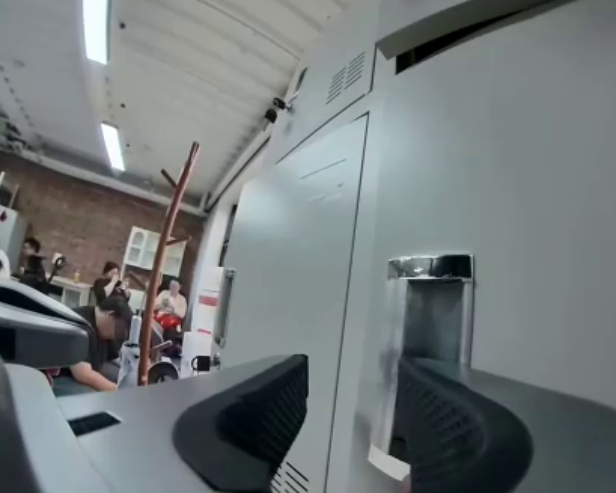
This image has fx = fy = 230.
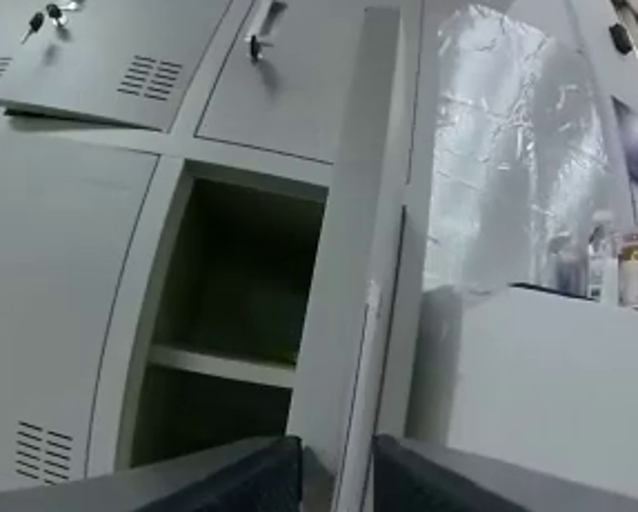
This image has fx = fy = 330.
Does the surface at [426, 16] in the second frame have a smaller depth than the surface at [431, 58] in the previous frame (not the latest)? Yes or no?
no
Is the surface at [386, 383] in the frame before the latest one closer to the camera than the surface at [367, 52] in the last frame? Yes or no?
yes
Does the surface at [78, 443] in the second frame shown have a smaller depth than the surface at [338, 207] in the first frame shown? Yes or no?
no
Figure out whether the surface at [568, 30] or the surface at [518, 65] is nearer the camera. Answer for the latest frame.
surface at [518, 65]
